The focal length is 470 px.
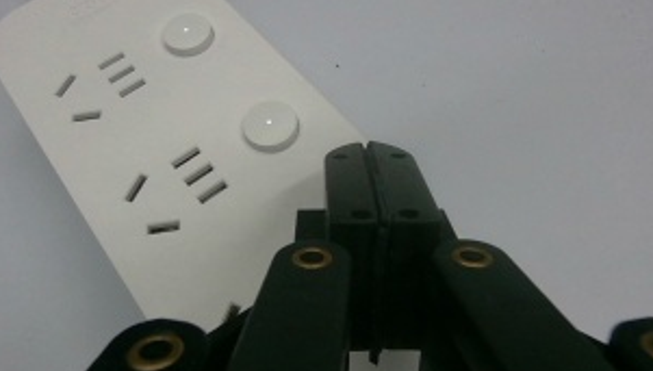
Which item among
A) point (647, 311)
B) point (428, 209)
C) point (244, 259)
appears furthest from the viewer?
point (647, 311)

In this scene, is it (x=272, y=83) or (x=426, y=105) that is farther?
(x=426, y=105)

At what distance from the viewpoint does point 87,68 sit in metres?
0.136

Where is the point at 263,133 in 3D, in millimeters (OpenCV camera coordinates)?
(-16, -13, 121)

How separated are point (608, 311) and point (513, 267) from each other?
0.076 m

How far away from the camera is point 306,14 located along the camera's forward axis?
7.43 inches

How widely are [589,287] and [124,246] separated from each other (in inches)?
4.93

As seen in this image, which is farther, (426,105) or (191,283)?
(426,105)

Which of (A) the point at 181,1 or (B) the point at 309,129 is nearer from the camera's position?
(B) the point at 309,129

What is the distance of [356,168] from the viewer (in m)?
0.099

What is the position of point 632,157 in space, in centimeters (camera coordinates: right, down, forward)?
(9.9, -0.9, 15.1)

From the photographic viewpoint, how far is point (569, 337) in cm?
5.9

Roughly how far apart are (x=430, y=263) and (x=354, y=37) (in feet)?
0.408

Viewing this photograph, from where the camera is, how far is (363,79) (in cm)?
17.2

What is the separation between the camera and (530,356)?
0.056 m

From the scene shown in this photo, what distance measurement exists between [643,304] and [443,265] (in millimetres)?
91

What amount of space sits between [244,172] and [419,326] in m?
0.058

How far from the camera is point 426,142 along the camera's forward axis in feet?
0.519

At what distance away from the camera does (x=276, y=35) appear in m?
0.184

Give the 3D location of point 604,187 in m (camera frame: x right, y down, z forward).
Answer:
(0.087, 0.001, 0.147)

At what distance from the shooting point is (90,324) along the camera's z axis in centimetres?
13.3

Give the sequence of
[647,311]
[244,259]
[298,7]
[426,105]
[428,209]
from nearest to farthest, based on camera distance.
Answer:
[428,209]
[244,259]
[647,311]
[426,105]
[298,7]

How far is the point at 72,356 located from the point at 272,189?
7.5 centimetres
